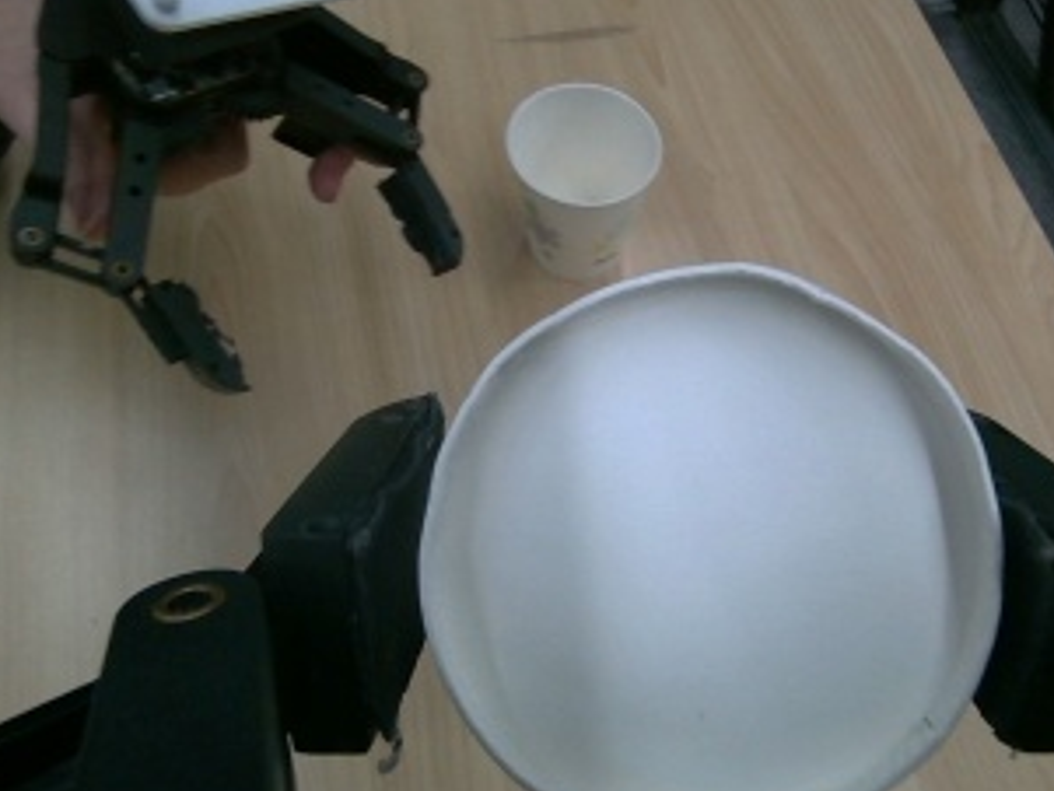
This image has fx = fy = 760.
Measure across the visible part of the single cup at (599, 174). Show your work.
True span ≈ 6.8 cm
Endpoints: (523, 193), (663, 159)
Apparent span = sqrt((663 - 523)^2 + (193 - 159)^2) = 144 px
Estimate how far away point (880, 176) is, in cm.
45.8
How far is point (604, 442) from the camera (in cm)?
7.7
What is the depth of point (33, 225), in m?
0.204
